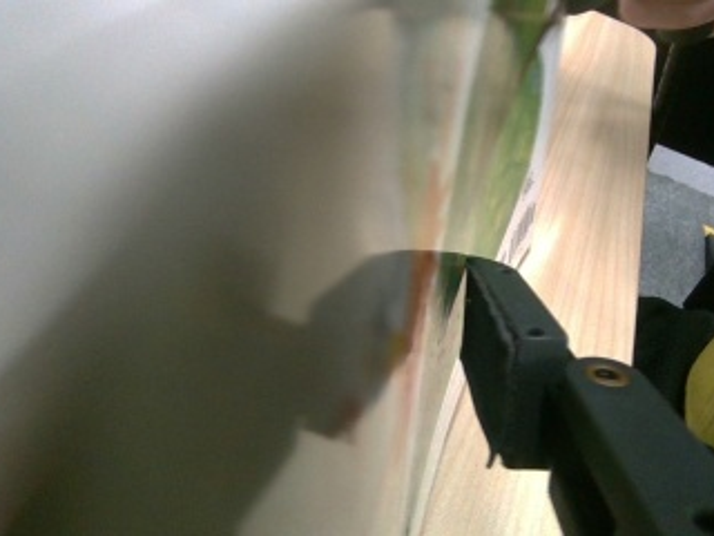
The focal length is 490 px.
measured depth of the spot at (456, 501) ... 6 inches.
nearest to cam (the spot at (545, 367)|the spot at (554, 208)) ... The spot at (545, 367).
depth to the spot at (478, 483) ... 6 inches.
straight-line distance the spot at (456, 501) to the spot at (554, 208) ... 6 inches.
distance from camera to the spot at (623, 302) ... 8 inches.
